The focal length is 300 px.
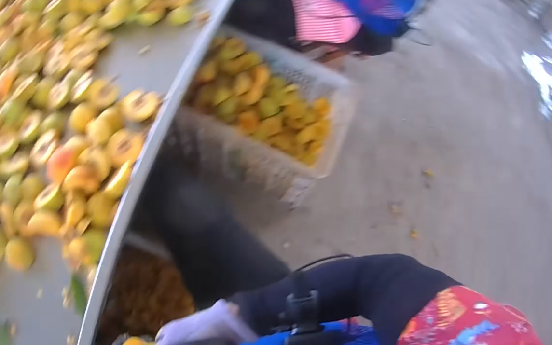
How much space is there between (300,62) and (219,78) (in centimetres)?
28.8

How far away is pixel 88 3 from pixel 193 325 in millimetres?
796

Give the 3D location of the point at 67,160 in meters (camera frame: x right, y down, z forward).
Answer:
(-0.358, -0.020, 0.417)

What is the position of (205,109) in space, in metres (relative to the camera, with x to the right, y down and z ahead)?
(-0.191, -0.174, 0.780)

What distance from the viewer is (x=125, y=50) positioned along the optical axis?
1.929ft

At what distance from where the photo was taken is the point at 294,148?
0.874 meters

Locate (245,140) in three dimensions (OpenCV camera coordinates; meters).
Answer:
(-0.077, -0.081, 0.741)

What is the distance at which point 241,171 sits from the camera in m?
0.831

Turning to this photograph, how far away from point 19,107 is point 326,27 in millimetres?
814

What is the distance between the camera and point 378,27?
83.5 cm

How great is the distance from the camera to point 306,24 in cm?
77.7

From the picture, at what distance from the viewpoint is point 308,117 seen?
93.2cm

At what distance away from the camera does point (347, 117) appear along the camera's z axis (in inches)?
31.43

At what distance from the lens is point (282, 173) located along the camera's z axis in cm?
80.3

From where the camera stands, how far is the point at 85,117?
0.483 m
